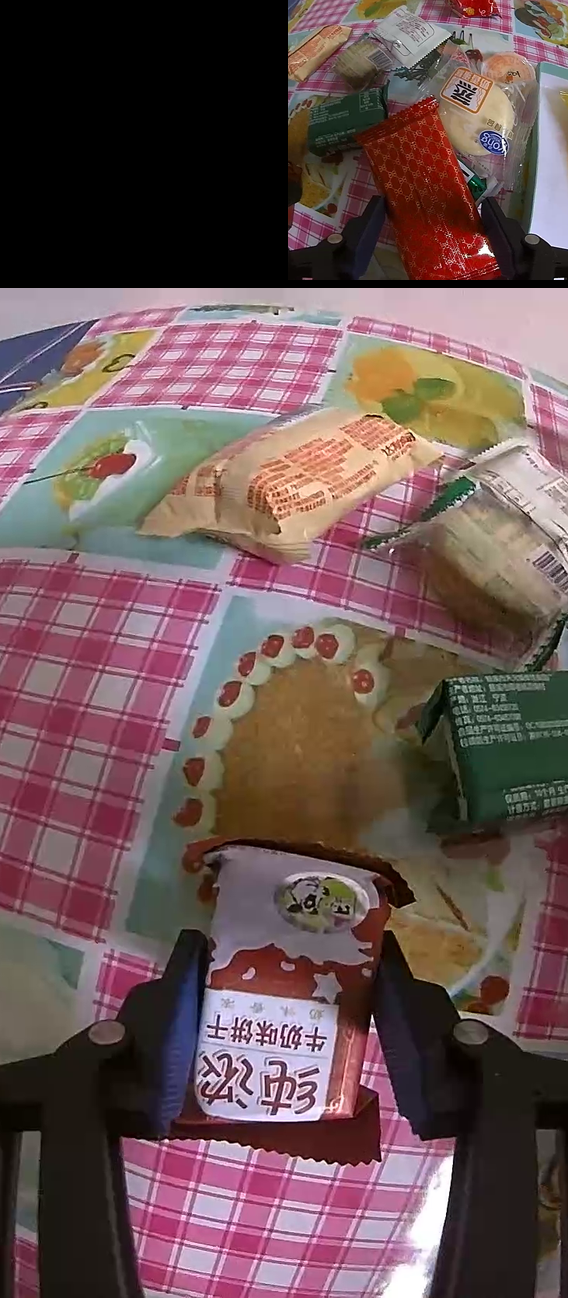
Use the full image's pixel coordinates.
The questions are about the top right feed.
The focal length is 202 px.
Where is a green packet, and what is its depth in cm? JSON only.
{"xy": [345, 121], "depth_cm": 14.9}
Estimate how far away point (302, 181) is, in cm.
16.0
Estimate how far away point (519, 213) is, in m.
0.14
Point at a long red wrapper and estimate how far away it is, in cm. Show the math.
Position in the image: (428, 194)
Edges: (388, 214), (467, 186)
Span in the image = sqrt((467 - 388)^2 + (214 - 186)^2) = 84 px
Actual span ≈ 4.9 cm
Distance = focal length * actual span / span in the image = 202 * 4.9 / 84 = 11.8 cm
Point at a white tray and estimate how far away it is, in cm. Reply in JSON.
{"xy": [559, 210], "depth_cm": 13.3}
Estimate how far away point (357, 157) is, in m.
0.17
